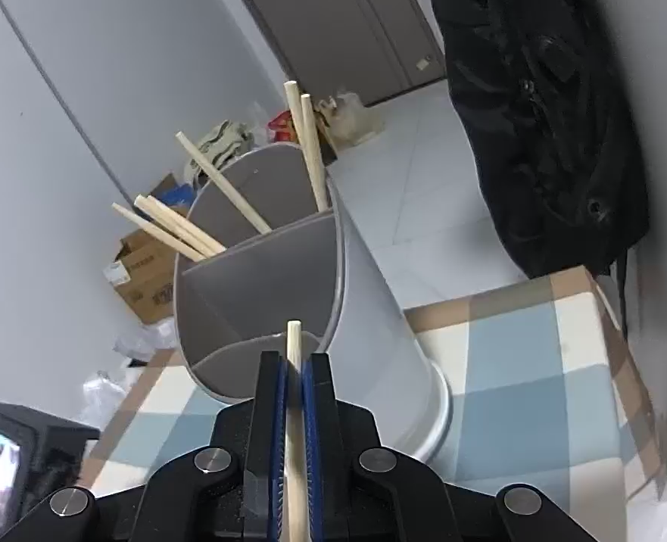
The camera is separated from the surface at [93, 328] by 47.0 in.
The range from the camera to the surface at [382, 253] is 50.1 in.
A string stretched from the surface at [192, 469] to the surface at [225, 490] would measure 0.3 in.
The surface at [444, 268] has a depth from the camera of 43.0 in.
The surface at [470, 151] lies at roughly 58.9 in from the camera.
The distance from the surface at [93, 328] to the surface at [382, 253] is 33.2 in.
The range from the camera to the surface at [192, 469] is 2.9 in.
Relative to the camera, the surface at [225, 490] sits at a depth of 2.9 in.
